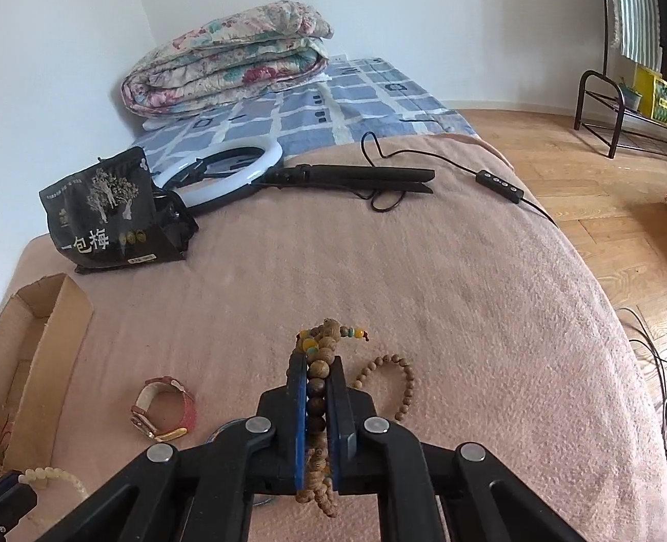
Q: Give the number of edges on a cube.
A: 12 edges
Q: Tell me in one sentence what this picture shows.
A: A black gripper holds a string of brown beads above a surface covered with a pinkish blanket, with various items lying around it.
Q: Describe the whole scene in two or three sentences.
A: A dark gripper is holding brown beads over a pinkish blanket, where there are also a watch with a reddish strap, a cardboard box, a black packet and a ring light. Behind them is a blue and white patterned cover with a folded floral quilt on top. To the right are a wooden floor and a dark metal rack.
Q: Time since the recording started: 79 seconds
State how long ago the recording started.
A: 79 seconds
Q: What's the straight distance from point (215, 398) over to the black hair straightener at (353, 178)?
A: 30.4 cm
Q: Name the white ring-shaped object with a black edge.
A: It is a ring light.
